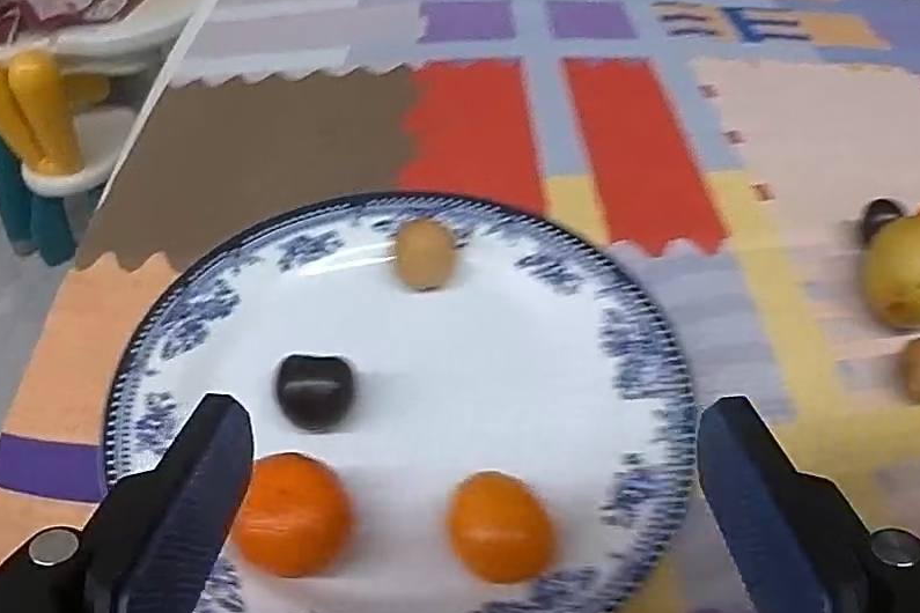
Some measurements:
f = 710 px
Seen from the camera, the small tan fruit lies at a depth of 29.0 centimetres.
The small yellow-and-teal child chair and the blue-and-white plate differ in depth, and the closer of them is the blue-and-white plate.
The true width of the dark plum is 2.9 centimetres.
